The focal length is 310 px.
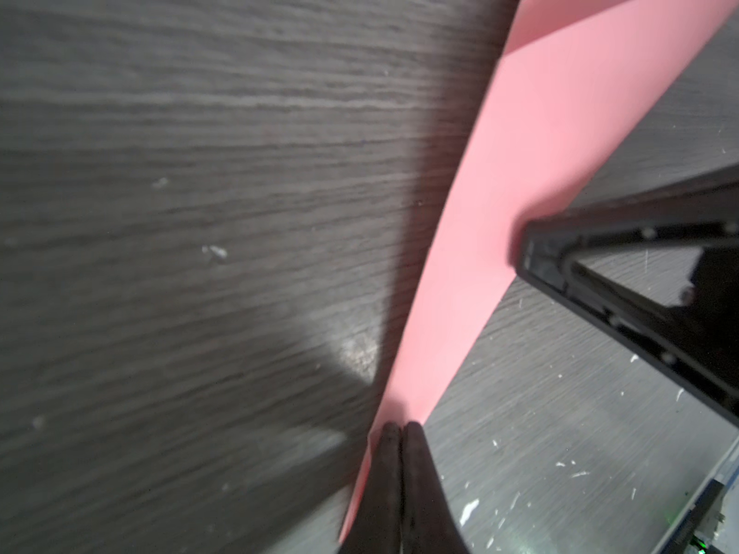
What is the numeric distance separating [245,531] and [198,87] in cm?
9.7

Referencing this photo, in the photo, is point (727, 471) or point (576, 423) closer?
point (576, 423)

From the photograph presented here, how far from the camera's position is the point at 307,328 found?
0.080 metres

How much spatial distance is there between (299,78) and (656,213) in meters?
0.089

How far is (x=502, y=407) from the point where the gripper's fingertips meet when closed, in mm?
53

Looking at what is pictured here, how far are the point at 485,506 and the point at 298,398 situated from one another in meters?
0.101

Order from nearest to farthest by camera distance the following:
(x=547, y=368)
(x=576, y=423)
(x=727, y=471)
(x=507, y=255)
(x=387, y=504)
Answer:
(x=387, y=504)
(x=507, y=255)
(x=547, y=368)
(x=576, y=423)
(x=727, y=471)

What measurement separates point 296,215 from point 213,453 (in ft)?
0.181

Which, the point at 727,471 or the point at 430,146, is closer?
the point at 430,146

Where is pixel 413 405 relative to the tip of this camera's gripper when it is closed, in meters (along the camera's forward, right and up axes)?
(0.004, 0.007, 0.009)

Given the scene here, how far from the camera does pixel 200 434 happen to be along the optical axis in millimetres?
75

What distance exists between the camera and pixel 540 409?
134 mm

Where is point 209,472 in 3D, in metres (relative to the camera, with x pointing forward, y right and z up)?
(0.077, -0.037, -0.042)

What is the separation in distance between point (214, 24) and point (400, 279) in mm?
66

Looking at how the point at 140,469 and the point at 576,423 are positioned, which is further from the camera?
the point at 576,423

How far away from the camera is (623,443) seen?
0.610ft

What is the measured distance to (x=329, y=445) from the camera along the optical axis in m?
0.090

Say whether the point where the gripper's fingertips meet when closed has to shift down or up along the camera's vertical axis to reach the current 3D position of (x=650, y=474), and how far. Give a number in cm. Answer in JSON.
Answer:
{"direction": "down", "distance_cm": 9.3}

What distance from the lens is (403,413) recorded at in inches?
3.89

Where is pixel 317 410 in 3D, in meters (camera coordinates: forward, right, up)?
(0.087, -0.013, -0.034)

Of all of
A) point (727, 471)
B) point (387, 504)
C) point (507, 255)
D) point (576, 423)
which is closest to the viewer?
point (387, 504)

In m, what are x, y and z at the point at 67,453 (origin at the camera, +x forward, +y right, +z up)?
(0.065, -0.056, -0.031)

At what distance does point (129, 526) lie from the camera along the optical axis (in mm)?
72

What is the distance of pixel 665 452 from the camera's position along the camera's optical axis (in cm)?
22.9

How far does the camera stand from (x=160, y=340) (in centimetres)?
6.7

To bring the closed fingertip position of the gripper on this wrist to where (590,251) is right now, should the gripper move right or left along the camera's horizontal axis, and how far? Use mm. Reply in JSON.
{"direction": "right", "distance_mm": 52}

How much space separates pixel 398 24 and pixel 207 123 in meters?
0.049
